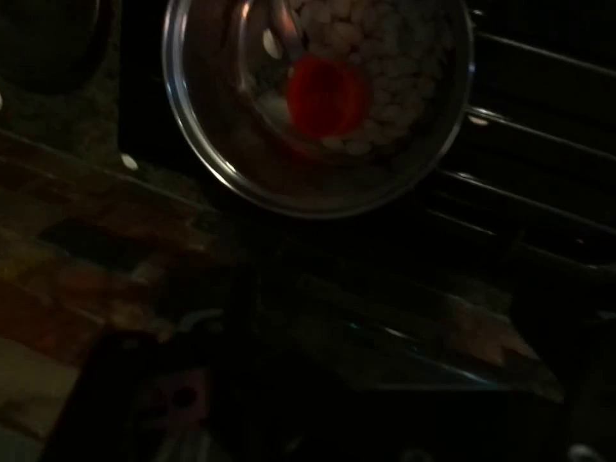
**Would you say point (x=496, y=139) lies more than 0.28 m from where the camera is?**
Yes

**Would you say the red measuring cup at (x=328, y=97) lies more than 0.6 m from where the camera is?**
No

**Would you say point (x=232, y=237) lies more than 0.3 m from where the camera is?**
Yes

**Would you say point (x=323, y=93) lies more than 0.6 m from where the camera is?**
No

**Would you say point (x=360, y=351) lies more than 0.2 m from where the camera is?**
Yes

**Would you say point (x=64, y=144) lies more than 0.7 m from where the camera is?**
No

